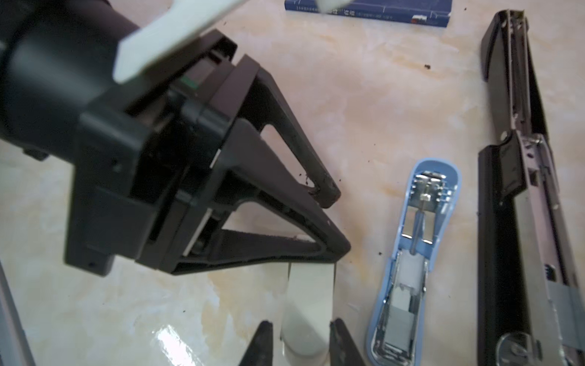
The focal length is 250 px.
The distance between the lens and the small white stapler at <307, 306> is 0.110 m.
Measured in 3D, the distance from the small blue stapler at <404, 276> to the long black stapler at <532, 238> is 0.070 m.
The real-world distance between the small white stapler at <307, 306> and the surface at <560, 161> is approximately 0.213 m.
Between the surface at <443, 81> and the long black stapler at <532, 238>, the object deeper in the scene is the surface at <443, 81>.
